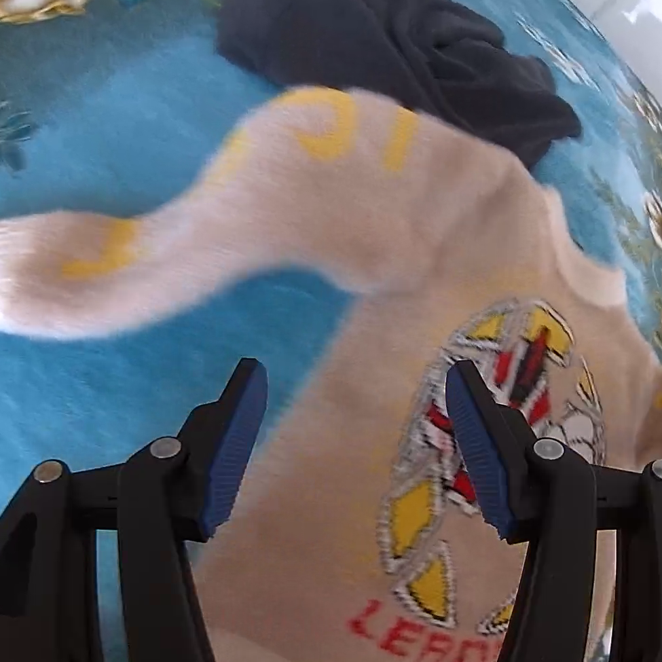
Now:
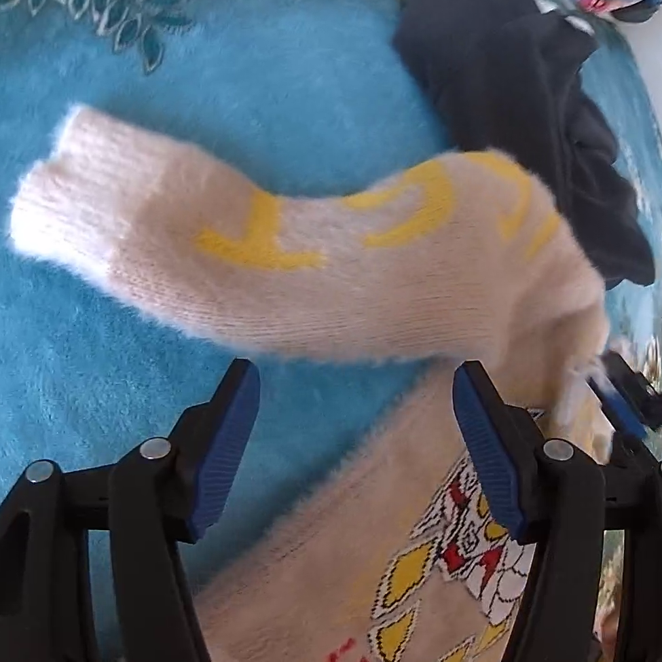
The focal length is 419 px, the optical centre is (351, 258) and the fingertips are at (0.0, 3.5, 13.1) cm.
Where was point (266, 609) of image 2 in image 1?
[244, 583]
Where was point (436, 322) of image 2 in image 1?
[301, 256]
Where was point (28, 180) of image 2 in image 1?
out of view
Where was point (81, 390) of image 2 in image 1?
[39, 423]
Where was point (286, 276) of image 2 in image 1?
[127, 267]
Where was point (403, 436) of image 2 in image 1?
[337, 378]
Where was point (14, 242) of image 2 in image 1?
out of view
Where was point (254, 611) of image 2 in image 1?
[232, 587]
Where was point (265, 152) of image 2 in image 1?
[116, 188]
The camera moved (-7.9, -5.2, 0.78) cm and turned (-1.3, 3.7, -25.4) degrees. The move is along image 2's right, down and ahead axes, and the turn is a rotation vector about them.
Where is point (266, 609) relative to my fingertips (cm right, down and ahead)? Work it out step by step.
Same point in image 1: (244, 583)
Lens distortion: too large to triangulate
Estimated depth ≈ 14.7 cm
Right of the camera ≈ -4.1 cm
Down from the camera ≈ 17.0 cm
From the fingertips = (right, down, depth) − fingertips = (-4.1, 17.0, 14.7) − (0.0, 3.5, 13.1) = (-4.1, 13.5, 1.6) cm
Between the fingers? no
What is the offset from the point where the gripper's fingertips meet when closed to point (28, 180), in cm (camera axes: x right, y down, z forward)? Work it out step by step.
Same point in image 1: out of view, so can't triangulate
Estimated depth ≈ 11.7 cm
Right of the camera ≈ -11.8 cm
Down from the camera ≈ -2.8 cm
From the fingertips = (right, down, depth) − fingertips = (-11.8, -2.8, 11.7) − (0.0, 3.5, 13.1) = (-11.8, -6.3, -1.4) cm
Between the fingers? no
